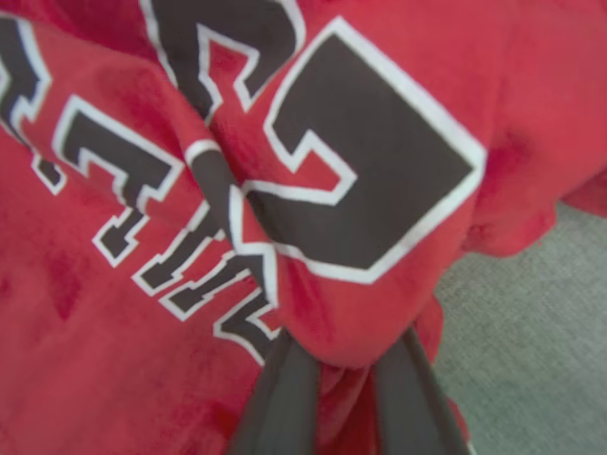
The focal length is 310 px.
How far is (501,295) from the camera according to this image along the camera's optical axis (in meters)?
0.081

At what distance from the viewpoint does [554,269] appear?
0.258 ft

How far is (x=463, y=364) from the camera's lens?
0.084m

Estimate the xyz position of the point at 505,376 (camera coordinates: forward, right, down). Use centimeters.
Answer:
(8.2, 5.8, 4.3)

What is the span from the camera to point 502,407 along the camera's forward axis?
83 mm

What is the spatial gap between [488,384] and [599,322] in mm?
36

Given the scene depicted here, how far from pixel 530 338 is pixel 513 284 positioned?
1.7 centimetres

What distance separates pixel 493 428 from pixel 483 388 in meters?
0.013

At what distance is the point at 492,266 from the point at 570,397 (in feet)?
0.148

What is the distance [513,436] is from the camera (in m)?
0.083

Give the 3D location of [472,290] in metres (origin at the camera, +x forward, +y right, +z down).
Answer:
(0.082, 0.047, 0.018)

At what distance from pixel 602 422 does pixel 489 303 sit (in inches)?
1.98

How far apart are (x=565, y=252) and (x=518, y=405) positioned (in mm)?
46

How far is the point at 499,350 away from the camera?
0.269 ft

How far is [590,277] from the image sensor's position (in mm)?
77

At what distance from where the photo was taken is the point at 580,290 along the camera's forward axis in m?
0.078

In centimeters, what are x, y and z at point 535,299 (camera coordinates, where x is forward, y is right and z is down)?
(8.0, 6.5, 2.0)

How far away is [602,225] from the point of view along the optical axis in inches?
3.00
